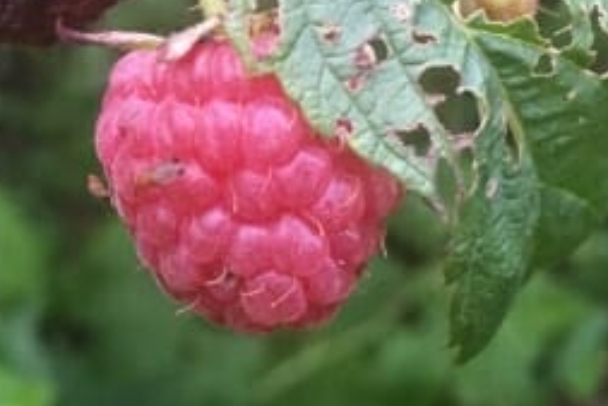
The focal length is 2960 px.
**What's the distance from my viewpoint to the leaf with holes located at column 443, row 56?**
About 17.9 cm.

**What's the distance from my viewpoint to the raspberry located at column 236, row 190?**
About 17.3 cm.

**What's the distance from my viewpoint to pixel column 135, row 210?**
About 17.6 cm.

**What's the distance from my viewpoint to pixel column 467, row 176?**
About 17.8 cm.

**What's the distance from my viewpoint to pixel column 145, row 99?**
About 17.5 cm.

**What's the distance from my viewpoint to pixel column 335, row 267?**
About 17.4 cm.

